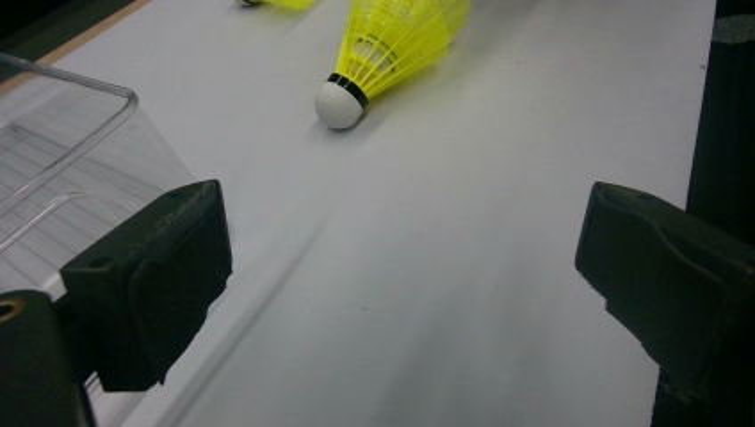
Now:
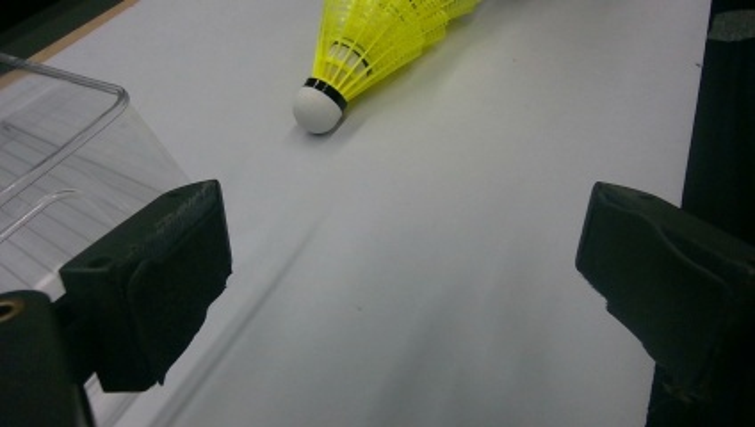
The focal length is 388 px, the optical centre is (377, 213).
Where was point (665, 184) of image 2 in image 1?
[669, 186]
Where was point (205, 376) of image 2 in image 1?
[211, 375]
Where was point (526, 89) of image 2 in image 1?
[529, 91]
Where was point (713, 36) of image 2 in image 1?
[717, 38]
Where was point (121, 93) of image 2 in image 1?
[131, 95]
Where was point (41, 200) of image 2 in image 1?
[52, 201]
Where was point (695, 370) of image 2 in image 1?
on the gripper
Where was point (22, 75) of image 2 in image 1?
[30, 77]
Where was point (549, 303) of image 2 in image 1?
[552, 304]
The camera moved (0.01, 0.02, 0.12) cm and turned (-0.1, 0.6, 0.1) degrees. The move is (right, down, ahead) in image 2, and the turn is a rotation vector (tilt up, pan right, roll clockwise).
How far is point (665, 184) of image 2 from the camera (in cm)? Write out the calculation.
Same point in image 1: (669, 186)
Lens distortion: small
With the camera's turn undone = (669, 186) rotated by (0.1, -0.6, -0.1) degrees = (663, 185)
Parallax in x = 663 - 665 = -2 px, too small to triangulate
Depth: about 16.3 cm
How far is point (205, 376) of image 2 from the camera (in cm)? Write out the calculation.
Same point in image 1: (211, 375)
Lens distortion: small
With the camera's turn undone = (211, 375) rotated by (0.1, -0.6, -0.1) degrees = (207, 375)
Parallax in x = 207 - 205 = 2 px, too small to triangulate
Depth: about 14.7 cm
